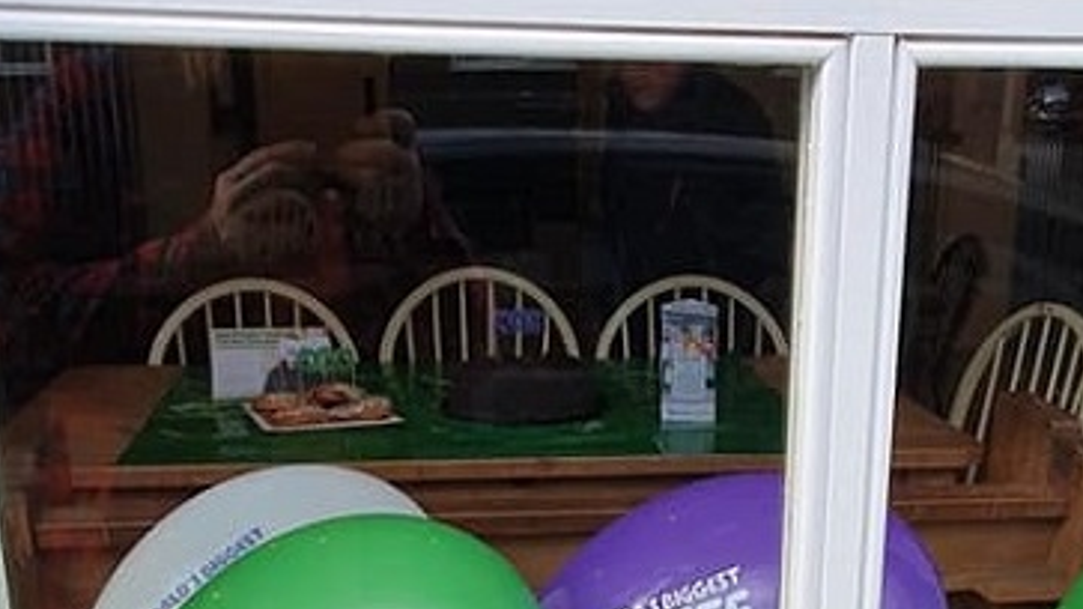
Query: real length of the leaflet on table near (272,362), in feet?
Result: about 0.7 feet
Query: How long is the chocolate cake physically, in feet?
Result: about 0.7 feet
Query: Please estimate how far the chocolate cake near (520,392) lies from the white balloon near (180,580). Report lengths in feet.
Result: about 4.4 feet
